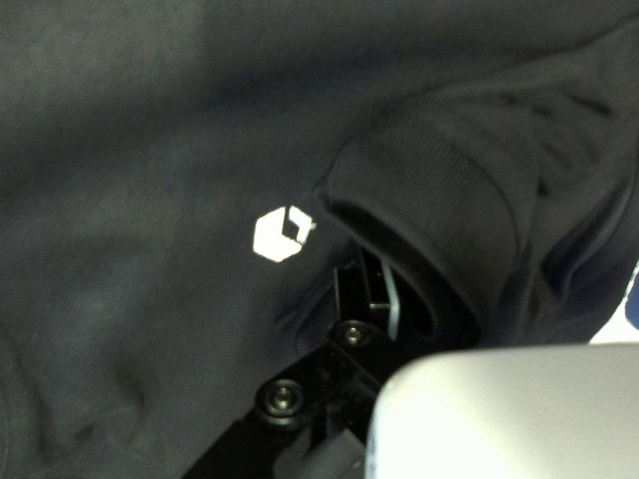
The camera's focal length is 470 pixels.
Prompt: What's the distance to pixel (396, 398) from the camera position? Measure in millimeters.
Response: 72 mm

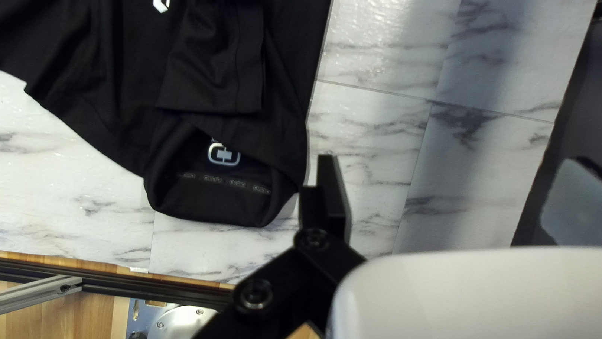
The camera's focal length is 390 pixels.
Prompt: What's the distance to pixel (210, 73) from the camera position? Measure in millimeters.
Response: 436 mm

